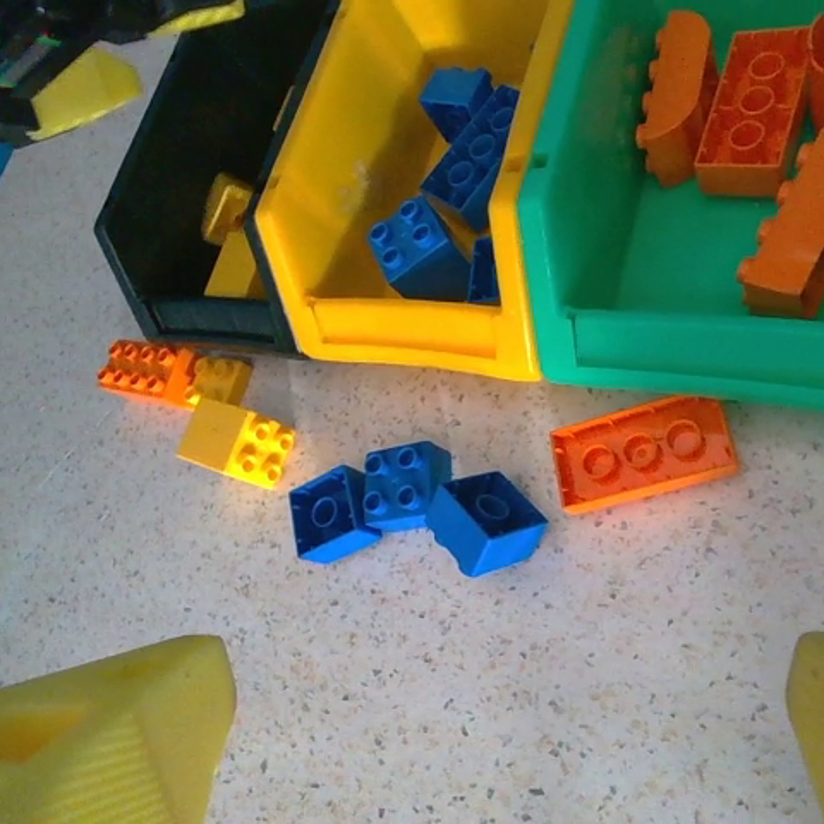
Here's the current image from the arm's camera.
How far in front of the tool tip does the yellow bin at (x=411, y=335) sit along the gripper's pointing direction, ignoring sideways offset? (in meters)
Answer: approximately 0.191 m
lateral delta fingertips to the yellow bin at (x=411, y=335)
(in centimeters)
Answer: 3.8 cm to the left
